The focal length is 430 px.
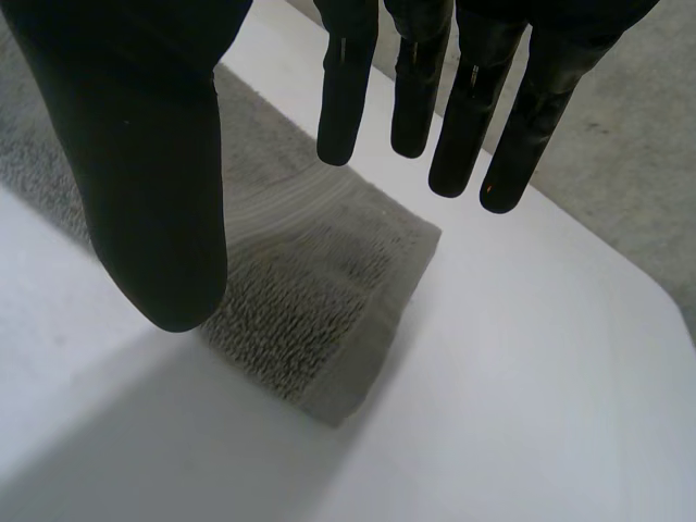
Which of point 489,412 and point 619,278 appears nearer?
point 489,412

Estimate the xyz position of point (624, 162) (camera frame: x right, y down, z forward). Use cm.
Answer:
(37.3, -12.6, 56.4)

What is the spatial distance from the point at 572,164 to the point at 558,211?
0.07 metres

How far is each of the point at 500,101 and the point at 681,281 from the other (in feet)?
1.16

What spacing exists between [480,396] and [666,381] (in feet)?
0.84

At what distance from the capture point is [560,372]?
11.61 inches

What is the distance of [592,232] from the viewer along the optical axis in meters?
0.61

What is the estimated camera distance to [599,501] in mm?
231

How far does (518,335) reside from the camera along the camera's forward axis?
0.30 meters

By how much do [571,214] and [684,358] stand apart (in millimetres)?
240

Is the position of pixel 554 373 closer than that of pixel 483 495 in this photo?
No

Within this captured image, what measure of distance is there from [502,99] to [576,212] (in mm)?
194

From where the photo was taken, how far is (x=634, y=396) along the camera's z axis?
328 mm

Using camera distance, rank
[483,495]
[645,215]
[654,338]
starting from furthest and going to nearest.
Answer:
[645,215]
[654,338]
[483,495]

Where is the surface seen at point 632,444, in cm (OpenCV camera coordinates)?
(19.2, 12.4, 28.2)

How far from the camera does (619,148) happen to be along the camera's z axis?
1.839 ft

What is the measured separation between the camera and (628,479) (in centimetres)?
25.6

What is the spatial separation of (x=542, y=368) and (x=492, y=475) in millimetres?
107

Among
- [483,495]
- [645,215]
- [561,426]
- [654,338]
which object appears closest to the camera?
[483,495]

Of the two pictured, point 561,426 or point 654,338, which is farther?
point 654,338

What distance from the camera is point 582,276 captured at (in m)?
0.45

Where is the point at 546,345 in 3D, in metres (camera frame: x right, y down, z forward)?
(0.147, 0.064, 0.310)

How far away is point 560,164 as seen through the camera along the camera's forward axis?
0.60 m
